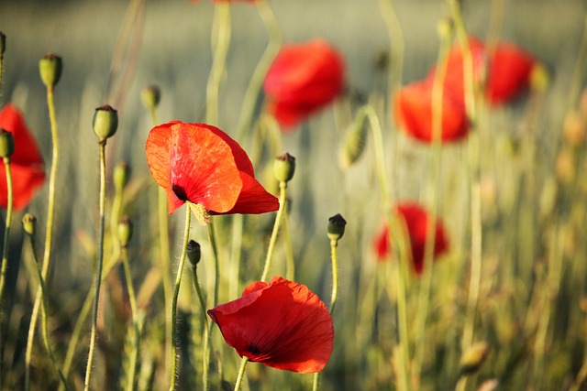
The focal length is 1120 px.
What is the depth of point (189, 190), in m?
0.49
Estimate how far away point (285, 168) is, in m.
0.51
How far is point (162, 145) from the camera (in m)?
0.50
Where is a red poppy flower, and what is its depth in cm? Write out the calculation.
Position in the image: (204, 169)
Endpoints: (148, 136), (276, 210)
Apparent size = sqrt((276 - 148)^2 + (210 - 136)^2) = 148 px
Real size ≈ 6.4 cm
Depth = focal length * real size / apparent size = 1120 * 6.4 / 148 = 48.4 cm
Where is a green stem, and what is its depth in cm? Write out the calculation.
Position in the image: (275, 229)
Endpoints: (263, 280), (285, 182)
Apparent size = sqrt((285 - 263)^2 + (280 - 182)^2) = 100 px
Real size ≈ 4.6 cm
Depth = focal length * real size / apparent size = 1120 * 4.6 / 100 = 51.5 cm
